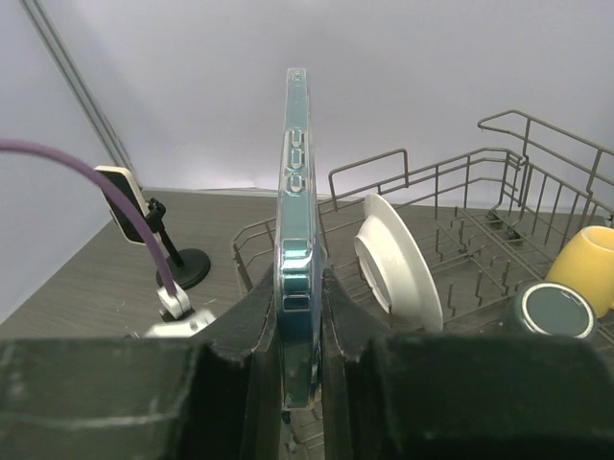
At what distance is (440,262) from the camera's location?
65.2cm

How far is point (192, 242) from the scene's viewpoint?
0.85 m

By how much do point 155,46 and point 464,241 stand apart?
2.467ft

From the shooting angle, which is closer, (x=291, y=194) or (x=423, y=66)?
(x=291, y=194)

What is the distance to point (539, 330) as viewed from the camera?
40.6 cm

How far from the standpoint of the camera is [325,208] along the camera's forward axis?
85.2 cm

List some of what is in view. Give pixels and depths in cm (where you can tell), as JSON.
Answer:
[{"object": "dish rack", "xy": [499, 163]}, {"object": "phone", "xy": [295, 192], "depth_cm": 10.6}]

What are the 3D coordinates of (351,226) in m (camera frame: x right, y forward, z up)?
(0.090, 0.789, 0.006)

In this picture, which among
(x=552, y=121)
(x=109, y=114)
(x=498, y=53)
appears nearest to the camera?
(x=498, y=53)

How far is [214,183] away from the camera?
1036 millimetres

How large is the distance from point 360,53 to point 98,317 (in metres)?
0.70

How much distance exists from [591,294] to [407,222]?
0.35m

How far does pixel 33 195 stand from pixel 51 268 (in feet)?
0.57

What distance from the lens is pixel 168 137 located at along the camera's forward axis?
0.97 m

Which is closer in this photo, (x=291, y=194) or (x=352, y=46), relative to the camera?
(x=291, y=194)

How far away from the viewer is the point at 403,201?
0.83 meters

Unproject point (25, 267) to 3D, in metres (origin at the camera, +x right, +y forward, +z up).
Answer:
(-0.650, 0.853, -0.088)

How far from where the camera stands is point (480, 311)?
563 mm
